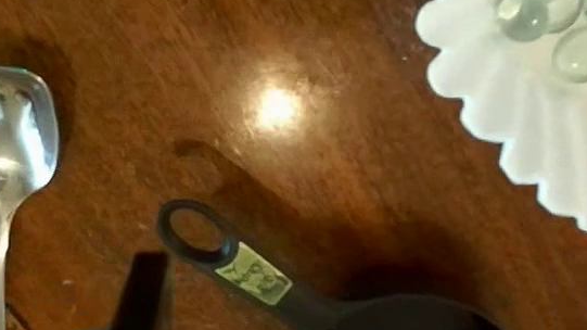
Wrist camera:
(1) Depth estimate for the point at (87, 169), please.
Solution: From the lens, the point at (87, 169) is about 32.2 cm away.
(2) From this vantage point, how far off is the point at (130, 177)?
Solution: The point at (130, 177) is at a depth of 32.5 cm.
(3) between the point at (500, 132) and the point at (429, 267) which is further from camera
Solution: Of the point at (500, 132) and the point at (429, 267), the more remote from the camera is the point at (429, 267).
